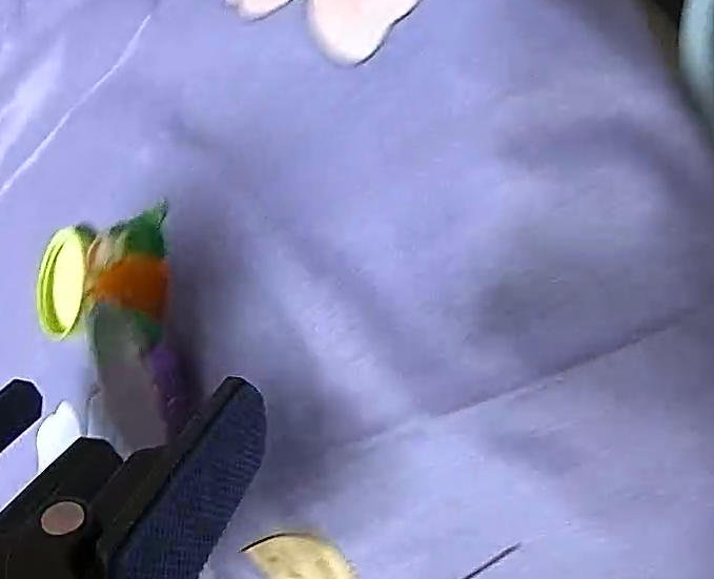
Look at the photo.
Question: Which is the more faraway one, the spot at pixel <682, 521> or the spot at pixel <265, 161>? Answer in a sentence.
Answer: Of the spot at pixel <682, 521> and the spot at pixel <265, 161>, the camera is farther from the spot at pixel <265, 161>.

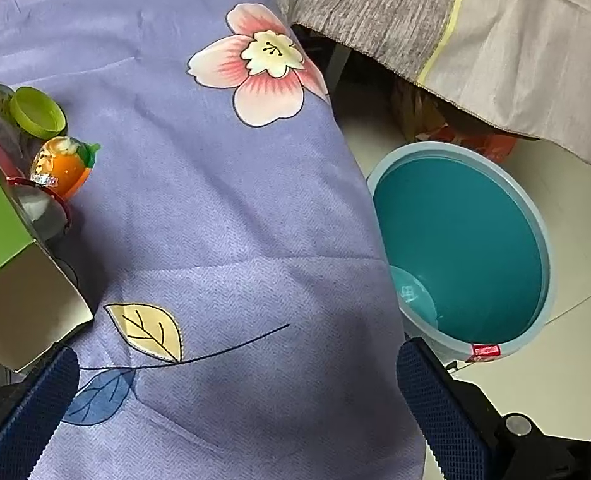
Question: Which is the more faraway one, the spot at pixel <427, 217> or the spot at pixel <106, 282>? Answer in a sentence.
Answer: Of the spot at pixel <427, 217> and the spot at pixel <106, 282>, the camera is farther from the spot at pixel <427, 217>.

